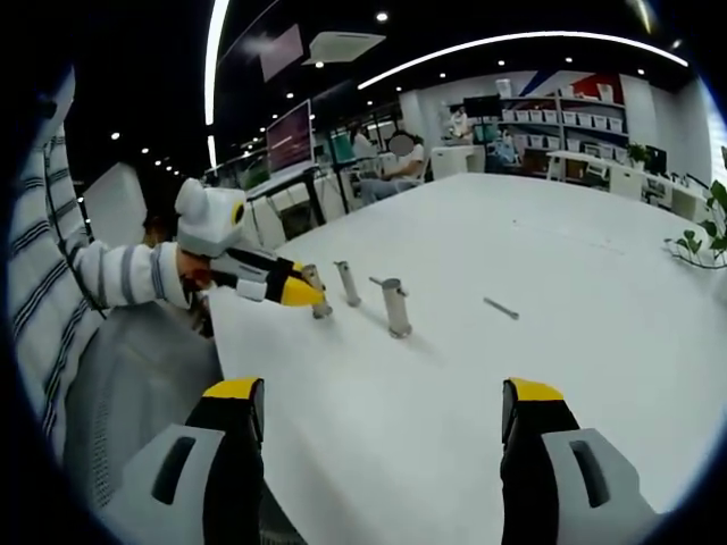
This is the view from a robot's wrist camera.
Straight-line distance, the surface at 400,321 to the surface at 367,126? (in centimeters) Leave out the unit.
586.0
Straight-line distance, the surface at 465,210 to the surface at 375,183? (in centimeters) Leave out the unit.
179.3
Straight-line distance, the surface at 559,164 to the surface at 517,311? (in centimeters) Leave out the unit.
498.6
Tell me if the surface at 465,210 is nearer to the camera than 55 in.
Yes.
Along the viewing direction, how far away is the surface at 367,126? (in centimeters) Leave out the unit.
489.4
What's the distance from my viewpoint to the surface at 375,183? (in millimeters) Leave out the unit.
2197
